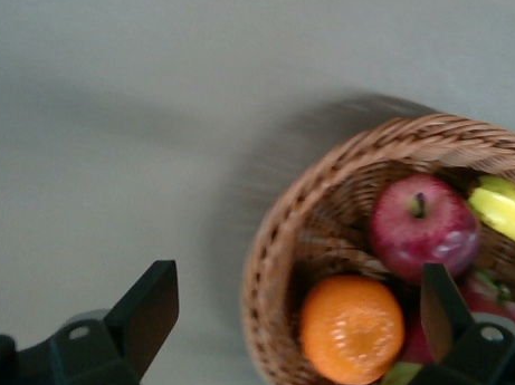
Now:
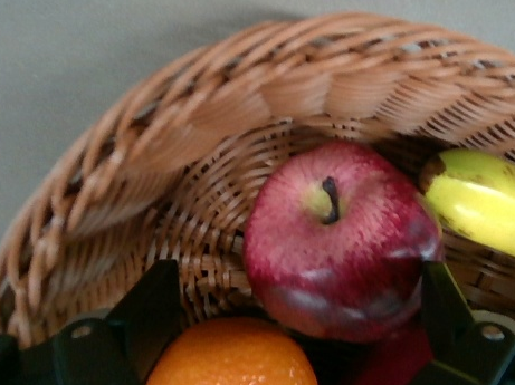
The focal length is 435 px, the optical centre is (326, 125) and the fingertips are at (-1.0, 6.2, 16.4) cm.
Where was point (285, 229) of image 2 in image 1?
[398, 220]
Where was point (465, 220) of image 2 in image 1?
[491, 216]
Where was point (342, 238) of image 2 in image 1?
[429, 225]
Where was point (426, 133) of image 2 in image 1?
[466, 168]
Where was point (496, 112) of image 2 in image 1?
[510, 164]
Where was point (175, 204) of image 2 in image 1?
[319, 207]
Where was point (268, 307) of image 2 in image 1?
[387, 261]
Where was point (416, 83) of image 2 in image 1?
[467, 148]
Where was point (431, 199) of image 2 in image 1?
[472, 201]
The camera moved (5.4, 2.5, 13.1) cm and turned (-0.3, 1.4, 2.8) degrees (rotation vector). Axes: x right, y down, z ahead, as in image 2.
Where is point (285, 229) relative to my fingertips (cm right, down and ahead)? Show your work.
In image 1: (398, 220)
Lens distortion: small
Without the rotation = (398, 220) rotated by (0.3, -1.4, -2.8) degrees = (392, 214)
Parallax in x = 392 − 285 = 107 px
Pixels from centre = 392 − 326 = 66 px
Depth = (focal length × move right − pixels from centre × move ahead) / parallax = (435 × 5.4 − 66 × 13.1) / 107 = (2349 − 864.6) / 107 = 1484.4 / 107 = 13.9 cm
Right of the camera = (x − centre x) × depth / focal length = (285 − 326) × 13.9 / 435 = -1.3 cm
Down from the camera = (y − centre y) × depth / focal length = (229 − 125) × 13.9 / 435 = 3.3 cm
From the fingertips = (right, down, depth) − fingertips = (-1.3, 3.3, 13.9) − (-1.0, 6.2, 16.4) = (-0.3, -2.9, -2.5) cm
Would closing now pinch that exact spot? no
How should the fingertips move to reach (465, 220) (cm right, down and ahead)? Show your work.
In image 1: (491, 216)
Lens distortion: too large to triangulate
Estimated depth ≈ 18.1 cm
Right of the camera = (x − centre x) × depth / focal length = (465 − 326) × 18.1 / 435 = 5.8 cm
Down from the camera = (y − centre y) × depth / focal length = (220 − 125) × 18.1 / 435 = 4.0 cm
From the fingertips = (right, down, depth) − fingertips = (5.8, 4.0, 18.1) − (-1.0, 6.2, 16.4) = (6.8, -2.2, 1.7) cm
Would closing now pinch that exact spot? no
